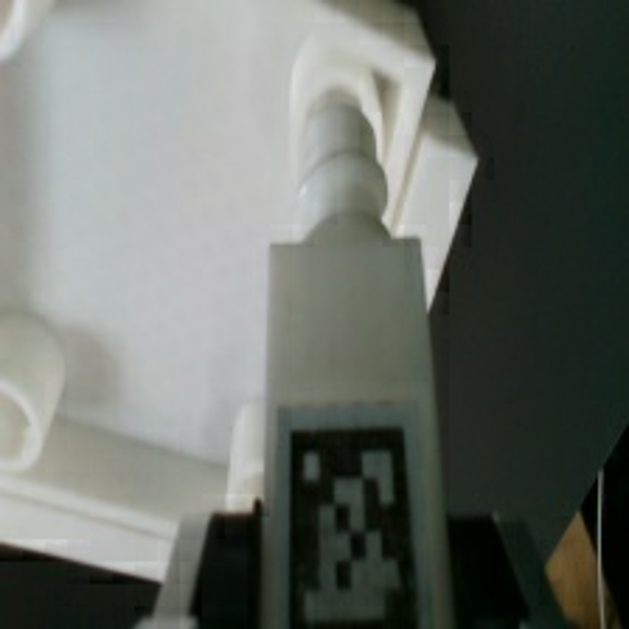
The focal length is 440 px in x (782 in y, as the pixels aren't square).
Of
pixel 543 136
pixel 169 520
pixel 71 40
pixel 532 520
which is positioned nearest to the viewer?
pixel 71 40

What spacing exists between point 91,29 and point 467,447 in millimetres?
215

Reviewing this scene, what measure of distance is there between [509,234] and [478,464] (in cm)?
8.8

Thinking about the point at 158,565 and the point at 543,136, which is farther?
the point at 158,565

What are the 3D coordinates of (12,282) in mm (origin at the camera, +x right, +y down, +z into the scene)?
(-136, -7, 197)

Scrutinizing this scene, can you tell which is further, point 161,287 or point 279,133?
point 161,287

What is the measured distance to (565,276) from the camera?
0.699ft

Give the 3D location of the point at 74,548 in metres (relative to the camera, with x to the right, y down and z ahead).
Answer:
(-0.123, 0.068, 0.224)

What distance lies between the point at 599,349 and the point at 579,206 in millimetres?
55

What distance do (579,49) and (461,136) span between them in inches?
2.27

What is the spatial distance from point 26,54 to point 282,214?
101 mm

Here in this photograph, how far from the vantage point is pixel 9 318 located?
20.2 centimetres

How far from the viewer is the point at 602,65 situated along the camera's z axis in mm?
178

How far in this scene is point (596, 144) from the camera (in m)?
0.19

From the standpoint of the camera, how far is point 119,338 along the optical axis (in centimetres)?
21.1

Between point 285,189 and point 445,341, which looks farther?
point 445,341

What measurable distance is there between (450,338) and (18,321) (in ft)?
0.67

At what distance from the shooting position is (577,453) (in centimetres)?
25.6

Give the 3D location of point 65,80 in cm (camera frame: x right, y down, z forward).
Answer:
(-9.6, -4.9, 16.9)

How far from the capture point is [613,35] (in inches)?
6.86

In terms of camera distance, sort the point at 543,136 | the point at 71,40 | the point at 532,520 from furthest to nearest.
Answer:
the point at 532,520 > the point at 543,136 > the point at 71,40

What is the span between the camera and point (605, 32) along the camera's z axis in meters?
0.17

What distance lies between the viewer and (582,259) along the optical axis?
210mm
